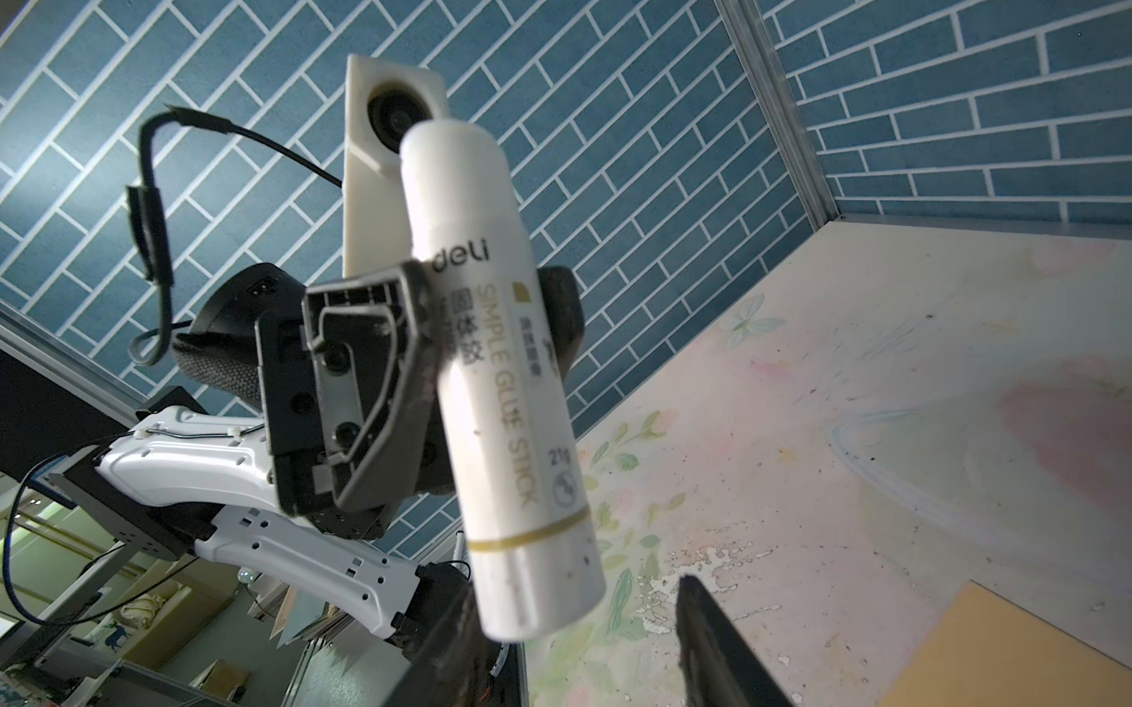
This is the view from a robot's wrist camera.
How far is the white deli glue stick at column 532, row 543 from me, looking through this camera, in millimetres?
about 73 mm

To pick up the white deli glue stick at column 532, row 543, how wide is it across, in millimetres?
about 24 mm

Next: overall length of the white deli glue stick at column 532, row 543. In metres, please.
about 0.10 m

